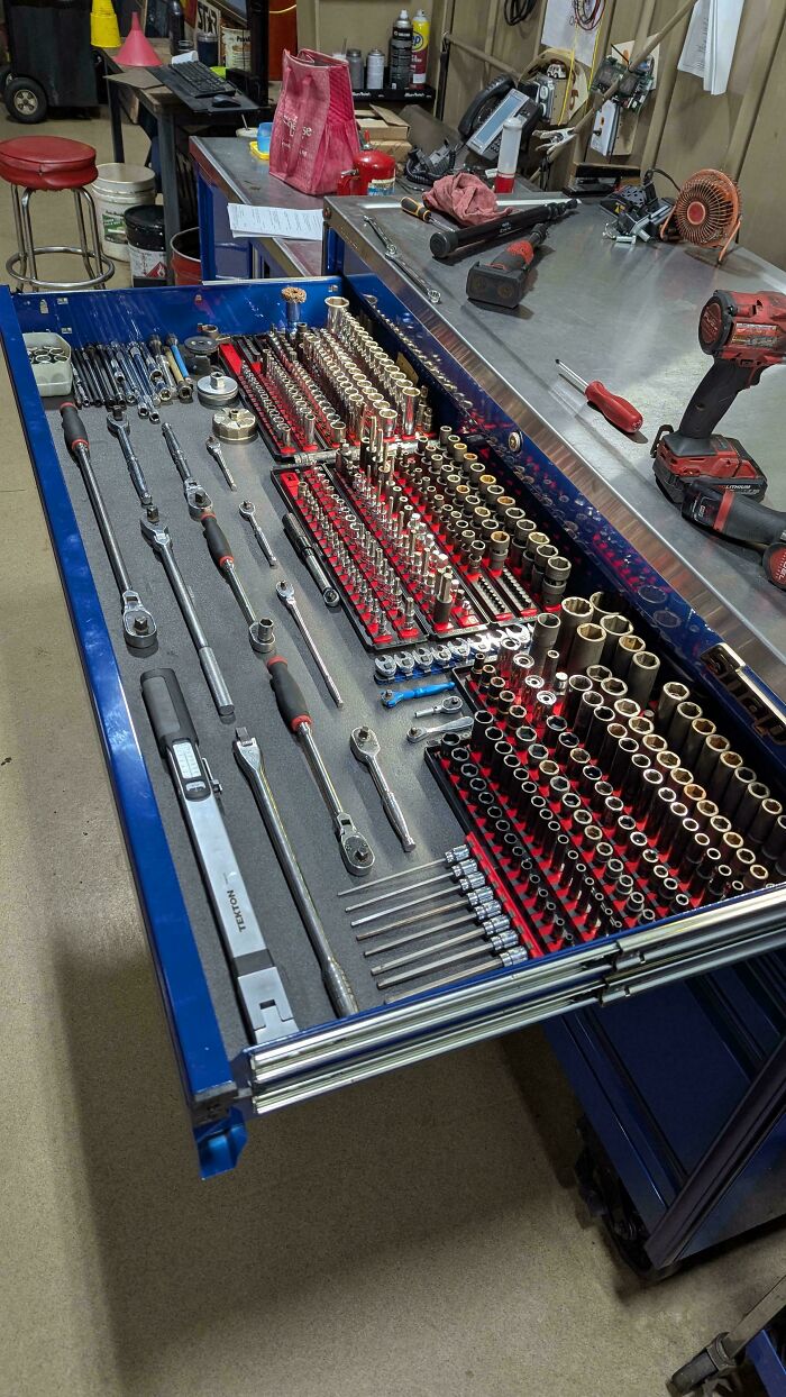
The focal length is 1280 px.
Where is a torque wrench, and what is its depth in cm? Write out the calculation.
Location: (217, 859)
Edges: (153, 669), (275, 1038)
Apparent size = √((275 − 153)² + (1038 − 669)²) = 389 px
Real size ≈ 43.2 cm
Depth = focal length × real size / apparent size = 1280 × 43.2 / 389 = 142.1 cm
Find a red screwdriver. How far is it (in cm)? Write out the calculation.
Location: (604, 400)
Edges: (555, 361), (638, 428)
Apparent size = √((638 − 555)² + (428 − 361)²) = 107 px
Real size ≈ 14.7 cm
Depth = focal length × real size / apparent size = 1280 × 14.7 / 107 = 175.9 cm
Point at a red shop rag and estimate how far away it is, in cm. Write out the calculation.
Location: (464, 199)
Edges: (426, 190), (506, 210)
Apparent size = √((506 − 426)² + (210 − 190)²) = 82 px
Real size ≈ 14.8 cm
Depth = focal length × real size / apparent size = 1280 × 14.8 / 82 = 231.0 cm
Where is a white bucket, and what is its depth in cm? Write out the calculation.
Location: (116, 203)
Edges: (108, 256), (127, 165)
Apparent size = √((127 − 108)² + (256 − 165)²) = 93 px
Real size ≈ 29.2 cm
Depth = focal length × real size / apparent size = 1280 × 29.2 / 93 = 401.9 cm
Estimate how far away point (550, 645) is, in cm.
166.0
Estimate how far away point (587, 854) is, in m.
1.466
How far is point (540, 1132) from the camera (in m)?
1.992
